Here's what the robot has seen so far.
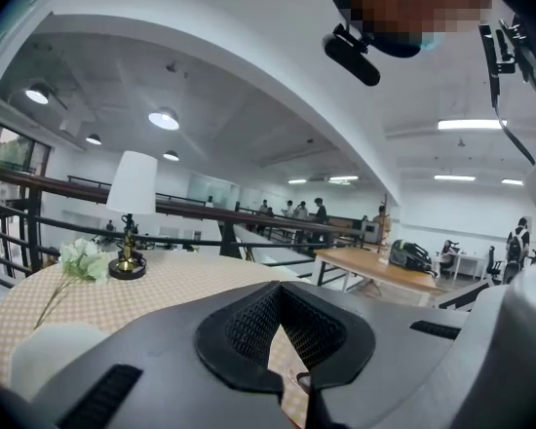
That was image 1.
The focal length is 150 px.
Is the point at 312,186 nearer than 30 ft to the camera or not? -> Yes
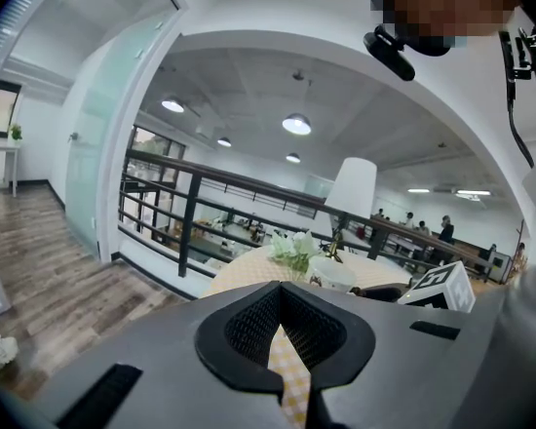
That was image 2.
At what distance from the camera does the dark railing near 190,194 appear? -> 3.1 ft
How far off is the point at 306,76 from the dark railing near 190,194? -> 9.6 ft
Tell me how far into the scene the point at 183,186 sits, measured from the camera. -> 17.1 ft
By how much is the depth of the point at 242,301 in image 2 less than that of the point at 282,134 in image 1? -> 12.4 ft
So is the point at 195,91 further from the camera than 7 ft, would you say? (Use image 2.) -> Yes
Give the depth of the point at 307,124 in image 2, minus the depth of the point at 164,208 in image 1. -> 4.5 ft
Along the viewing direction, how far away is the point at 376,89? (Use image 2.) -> 5.9 ft
